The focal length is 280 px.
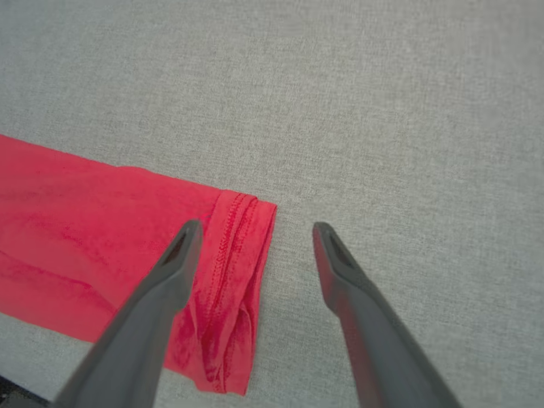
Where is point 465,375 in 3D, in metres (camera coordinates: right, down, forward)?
(0.113, 0.101, 0.169)

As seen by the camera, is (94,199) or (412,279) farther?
(94,199)

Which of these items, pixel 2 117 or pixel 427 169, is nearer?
pixel 427 169

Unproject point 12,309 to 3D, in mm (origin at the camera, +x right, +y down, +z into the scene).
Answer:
(-206, 85, 198)

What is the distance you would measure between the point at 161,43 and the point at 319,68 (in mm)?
143

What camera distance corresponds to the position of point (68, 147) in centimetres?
22.1

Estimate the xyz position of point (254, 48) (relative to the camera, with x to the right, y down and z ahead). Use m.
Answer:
(-0.015, -0.129, 0.229)

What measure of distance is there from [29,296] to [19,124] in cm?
15.8

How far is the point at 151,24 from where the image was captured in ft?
0.808

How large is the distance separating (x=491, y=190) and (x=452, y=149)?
3.5 cm

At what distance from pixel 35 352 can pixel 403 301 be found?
10.86 inches

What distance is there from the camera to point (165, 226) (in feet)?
0.640

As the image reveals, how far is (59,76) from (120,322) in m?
0.285

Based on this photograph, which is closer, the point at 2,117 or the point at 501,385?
the point at 501,385

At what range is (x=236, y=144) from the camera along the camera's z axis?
207 millimetres

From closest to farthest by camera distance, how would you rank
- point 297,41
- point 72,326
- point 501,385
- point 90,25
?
1. point 501,385
2. point 72,326
3. point 297,41
4. point 90,25

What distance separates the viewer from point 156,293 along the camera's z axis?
0.071 m

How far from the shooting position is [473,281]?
0.178m

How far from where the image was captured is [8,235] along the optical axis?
0.202m

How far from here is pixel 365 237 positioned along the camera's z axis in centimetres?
18.7

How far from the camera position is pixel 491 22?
223 mm

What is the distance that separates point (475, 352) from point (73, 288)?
0.273 meters

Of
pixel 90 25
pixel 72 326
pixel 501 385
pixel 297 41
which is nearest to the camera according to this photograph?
pixel 501 385
